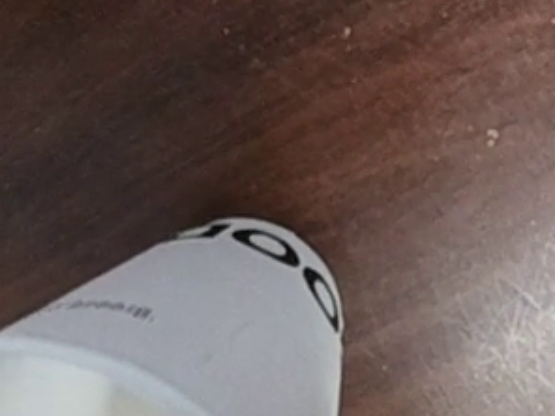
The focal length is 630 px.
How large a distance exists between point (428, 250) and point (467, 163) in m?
0.028

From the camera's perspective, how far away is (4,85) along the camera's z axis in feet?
0.653

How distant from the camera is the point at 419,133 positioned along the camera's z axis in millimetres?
173

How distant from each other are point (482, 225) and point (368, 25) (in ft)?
0.215

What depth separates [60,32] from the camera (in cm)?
18.9

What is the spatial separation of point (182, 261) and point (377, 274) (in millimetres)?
70

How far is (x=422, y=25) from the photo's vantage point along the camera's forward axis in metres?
0.165

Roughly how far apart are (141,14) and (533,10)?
113 millimetres

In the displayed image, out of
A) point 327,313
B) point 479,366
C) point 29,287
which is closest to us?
point 327,313

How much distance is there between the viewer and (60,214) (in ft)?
0.678

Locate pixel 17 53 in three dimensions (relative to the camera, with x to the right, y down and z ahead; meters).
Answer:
(-0.087, -0.052, 0.195)

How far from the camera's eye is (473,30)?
0.162 metres

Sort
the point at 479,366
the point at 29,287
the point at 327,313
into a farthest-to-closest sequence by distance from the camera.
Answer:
the point at 29,287 → the point at 479,366 → the point at 327,313

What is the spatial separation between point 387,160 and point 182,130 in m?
0.062

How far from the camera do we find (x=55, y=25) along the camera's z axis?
0.189 m

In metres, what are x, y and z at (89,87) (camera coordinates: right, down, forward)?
(-0.060, -0.039, 0.192)

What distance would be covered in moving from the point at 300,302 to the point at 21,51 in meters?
0.127

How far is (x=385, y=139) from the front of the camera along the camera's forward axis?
0.577 ft

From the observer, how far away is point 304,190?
0.607 feet

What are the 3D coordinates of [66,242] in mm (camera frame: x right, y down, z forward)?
(-73, 11, 209)

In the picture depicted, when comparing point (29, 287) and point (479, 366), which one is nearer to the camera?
point (479, 366)

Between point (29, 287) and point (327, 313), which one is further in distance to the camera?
point (29, 287)
